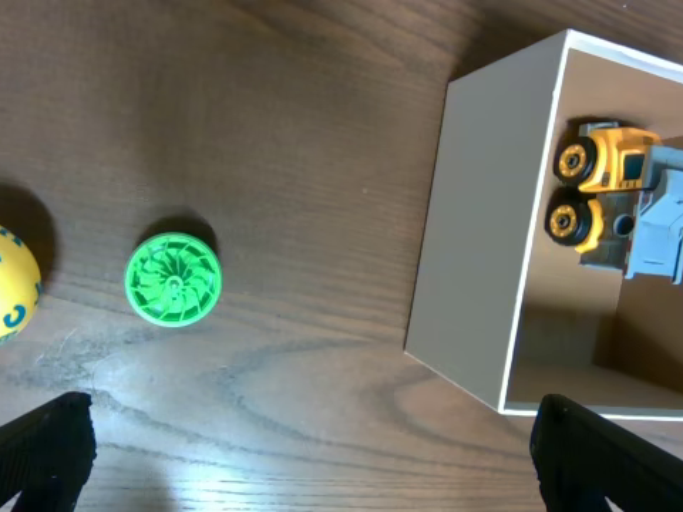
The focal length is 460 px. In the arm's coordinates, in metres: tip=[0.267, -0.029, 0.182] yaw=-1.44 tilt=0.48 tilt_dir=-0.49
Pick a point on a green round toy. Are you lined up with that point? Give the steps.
Green round toy: at (171, 279)
Going straight down, the gripper lands at: (216, 296)
Error right in the image ≈ -0.024 m
Error up in the image ≈ 0.009 m
Image right, in the arm's axes = (cos(yaw), sin(yaw)) = (cos(-1.44), sin(-1.44)) = (0.130, -0.991)
Image up, in the arm's axes = (-sin(yaw), cos(yaw)) = (0.991, 0.130)
Move = error right * image right + error up * image up = -0.024 * (0.130, -0.991) + 0.009 * (0.991, 0.130) = (0.006, 0.025) m
Target = tip + move = (0.267, -0.029) + (0.006, 0.025) = (0.273, -0.004) m
Distance to move = sqrt(0.006^2 + 0.025^2) = 0.026 m
Lined up (within 0.02 m)? 0.026 >= 0.02, so no
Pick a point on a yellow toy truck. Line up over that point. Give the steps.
Yellow toy truck: at (633, 199)
Going straight down, the gripper lands at: (216, 296)
Error right in the image ≈ 0.255 m
Error up in the image ≈ 0.057 m
Image right, in the arm's axes = (cos(yaw), sin(yaw)) = (cos(-1.44), sin(-1.44)) = (0.130, -0.991)
Image up, in the arm's axes = (-sin(yaw), cos(yaw)) = (0.991, 0.130)
Move = error right * image right + error up * image up = 0.255 * (0.130, -0.991) + 0.057 * (0.991, 0.130) = (0.090, -0.245) m
Target = tip + move = (0.267, -0.029) + (0.090, -0.245) = (0.357, -0.274) m
Distance to move = sqrt(0.090^2 + (-0.245)^2) = 0.261 m
Lined up before the move (within 0.02 m)? 0.261 >= 0.02, so no
